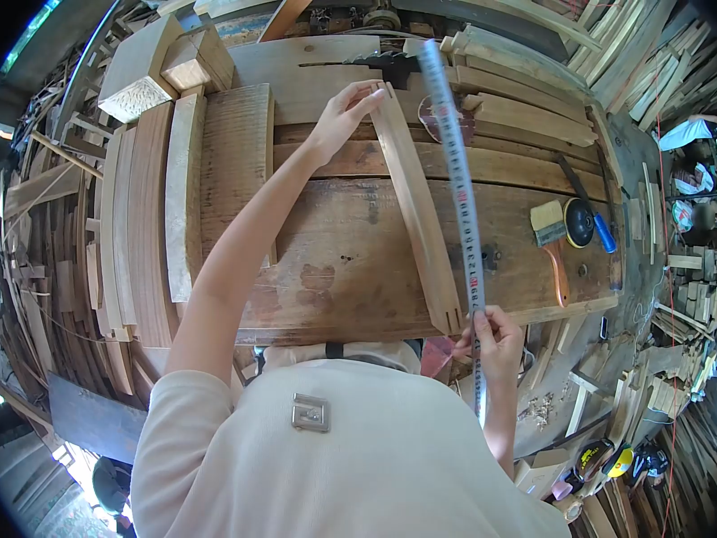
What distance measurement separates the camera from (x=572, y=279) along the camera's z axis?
40.1 cm

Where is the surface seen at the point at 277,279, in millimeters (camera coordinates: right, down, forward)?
(-113, 15, 373)

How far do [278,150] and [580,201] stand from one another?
0.539 metres

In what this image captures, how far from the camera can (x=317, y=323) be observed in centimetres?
38.1

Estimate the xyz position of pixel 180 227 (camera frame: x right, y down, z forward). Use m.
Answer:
(-0.217, -0.053, 0.283)

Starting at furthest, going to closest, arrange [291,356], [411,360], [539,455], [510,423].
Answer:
[539,455] → [411,360] → [291,356] → [510,423]

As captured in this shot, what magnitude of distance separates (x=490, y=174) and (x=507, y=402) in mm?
331

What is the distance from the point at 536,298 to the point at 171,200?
1.873 feet

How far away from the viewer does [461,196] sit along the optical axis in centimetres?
28.4

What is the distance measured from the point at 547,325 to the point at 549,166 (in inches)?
50.92

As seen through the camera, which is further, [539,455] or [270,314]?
[539,455]

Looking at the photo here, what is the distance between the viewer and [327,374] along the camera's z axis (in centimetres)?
21.2

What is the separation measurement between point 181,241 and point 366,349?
0.932 feet

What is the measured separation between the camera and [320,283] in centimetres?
37.7

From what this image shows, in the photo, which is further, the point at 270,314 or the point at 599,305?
the point at 599,305

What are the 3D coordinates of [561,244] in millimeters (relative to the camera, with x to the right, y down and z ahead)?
(354, -46, 385)

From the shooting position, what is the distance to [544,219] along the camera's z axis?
0.378m

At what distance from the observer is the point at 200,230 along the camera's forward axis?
317 mm

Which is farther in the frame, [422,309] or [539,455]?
[539,455]

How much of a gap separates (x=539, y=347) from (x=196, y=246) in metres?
1.616

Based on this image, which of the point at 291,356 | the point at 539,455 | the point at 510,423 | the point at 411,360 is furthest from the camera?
the point at 539,455

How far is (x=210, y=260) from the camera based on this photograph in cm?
24.8

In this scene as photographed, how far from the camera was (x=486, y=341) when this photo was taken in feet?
0.948
